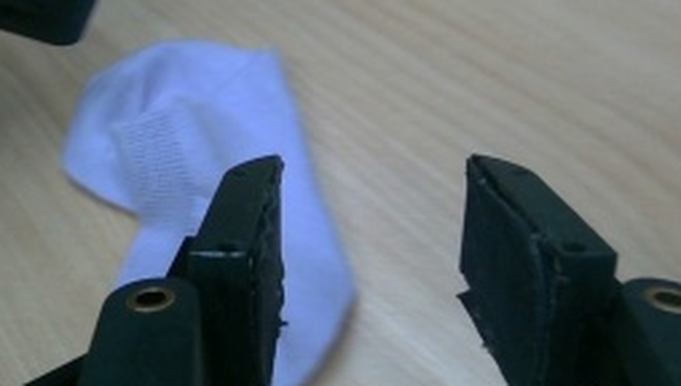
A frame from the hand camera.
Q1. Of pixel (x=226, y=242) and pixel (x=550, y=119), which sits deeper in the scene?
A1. pixel (x=550, y=119)

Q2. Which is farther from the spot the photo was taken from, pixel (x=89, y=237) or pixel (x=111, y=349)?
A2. pixel (x=89, y=237)

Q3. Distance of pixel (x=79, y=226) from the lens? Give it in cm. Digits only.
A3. 20.4

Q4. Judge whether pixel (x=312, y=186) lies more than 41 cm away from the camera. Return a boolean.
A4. false

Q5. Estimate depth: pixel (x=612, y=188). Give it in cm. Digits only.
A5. 18.9

